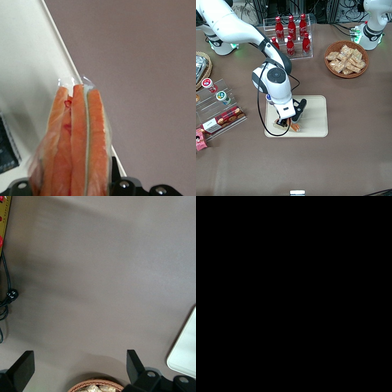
Before grasping the sandwich at column 75, row 153, what lateral and vertical alignment move is needed?
(A) left 0 millimetres, down 23 millimetres (B) left 0 millimetres, up 23 millimetres
B
Range to the sandwich at column 75, row 153?
(A) 37 millimetres (B) 55 millimetres (C) 81 millimetres (D) 120 millimetres
D
